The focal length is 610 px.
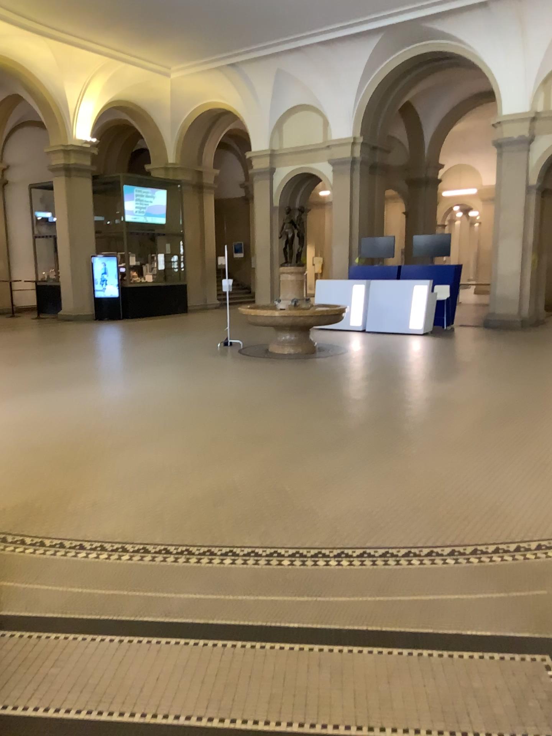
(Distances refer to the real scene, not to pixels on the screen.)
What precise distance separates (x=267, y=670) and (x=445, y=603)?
0.94 m

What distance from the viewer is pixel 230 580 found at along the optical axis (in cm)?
302

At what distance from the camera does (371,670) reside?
7.66 ft

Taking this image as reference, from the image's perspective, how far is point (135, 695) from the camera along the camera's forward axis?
2223 mm

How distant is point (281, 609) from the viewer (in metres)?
2.76

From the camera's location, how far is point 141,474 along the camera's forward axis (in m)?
4.53

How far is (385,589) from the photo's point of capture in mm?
2936

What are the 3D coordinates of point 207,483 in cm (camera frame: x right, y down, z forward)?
(-49, 89, 435)

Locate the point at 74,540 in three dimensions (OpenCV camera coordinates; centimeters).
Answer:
(-114, 103, 346)

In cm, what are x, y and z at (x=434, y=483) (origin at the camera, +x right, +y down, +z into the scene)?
(113, 87, 427)

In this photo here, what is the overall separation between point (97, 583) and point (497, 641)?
6.14 feet

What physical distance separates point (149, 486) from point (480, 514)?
2.23 metres

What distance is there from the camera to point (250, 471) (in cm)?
457

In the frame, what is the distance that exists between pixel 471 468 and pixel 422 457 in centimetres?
41

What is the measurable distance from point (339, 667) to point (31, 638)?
129 cm

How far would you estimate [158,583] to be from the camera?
9.86ft

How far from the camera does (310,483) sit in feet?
14.2
